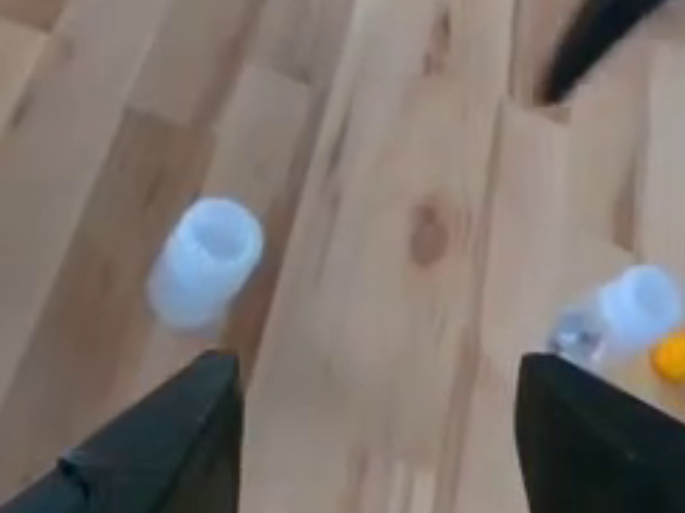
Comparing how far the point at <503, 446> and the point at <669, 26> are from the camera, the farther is the point at <669, 26>.
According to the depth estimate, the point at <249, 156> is 42 cm from the camera.
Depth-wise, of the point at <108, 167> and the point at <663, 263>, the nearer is the point at <108, 167>.
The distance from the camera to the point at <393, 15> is 49 cm.
